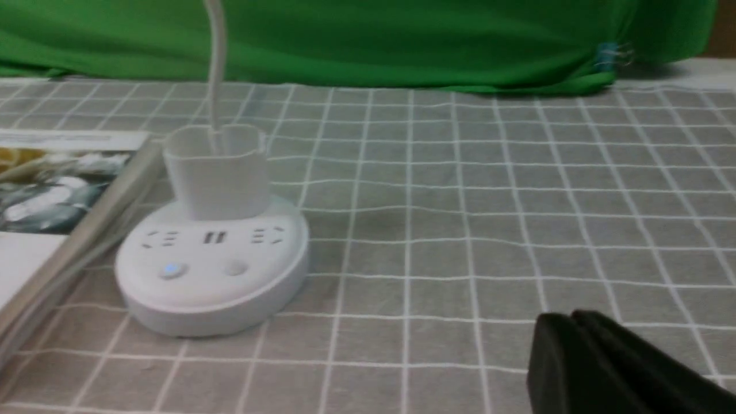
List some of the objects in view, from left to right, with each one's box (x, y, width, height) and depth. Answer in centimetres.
1. green cloth: [0, 0, 716, 94], 60.3 cm
2. white round electronic device: [115, 195, 194, 142], 34.8 cm
3. green cloth: [628, 0, 90, 64], 61.8 cm

